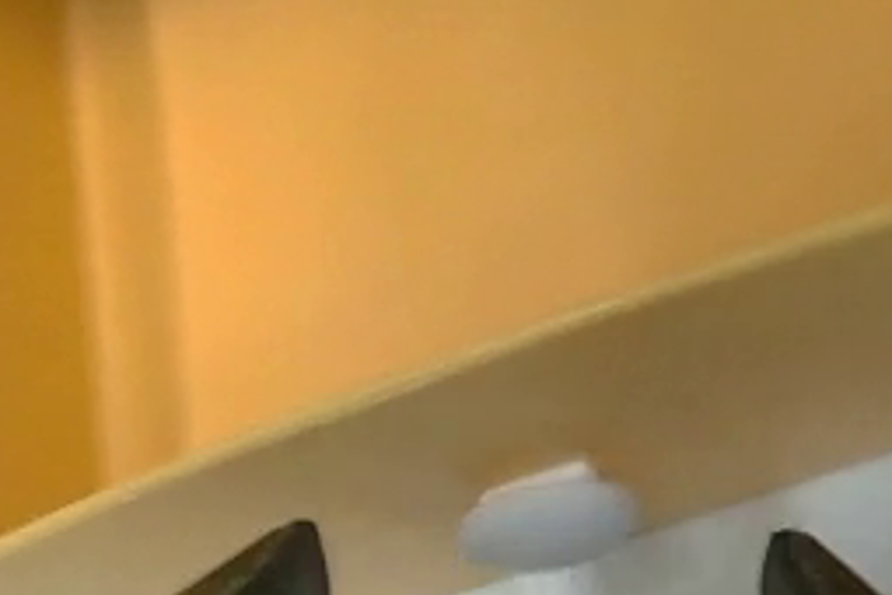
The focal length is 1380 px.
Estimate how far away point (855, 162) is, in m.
0.19
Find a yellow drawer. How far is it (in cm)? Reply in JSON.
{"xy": [694, 22], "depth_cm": 21.1}
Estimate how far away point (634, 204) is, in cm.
20.7
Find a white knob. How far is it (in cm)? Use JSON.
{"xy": [540, 523], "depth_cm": 15.8}
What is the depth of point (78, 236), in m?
0.24
